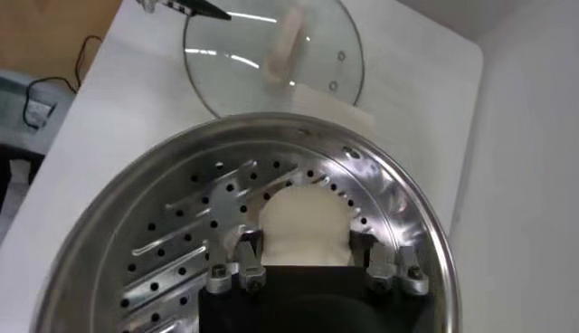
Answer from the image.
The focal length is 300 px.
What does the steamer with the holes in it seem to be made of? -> Shiny metal, likely stainless steel
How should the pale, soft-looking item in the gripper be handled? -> Hold it gently with light pressure so it doesn't get squashed.
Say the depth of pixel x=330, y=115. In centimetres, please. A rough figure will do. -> Somewhere near 25 centimeters.
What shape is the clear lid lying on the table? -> Round
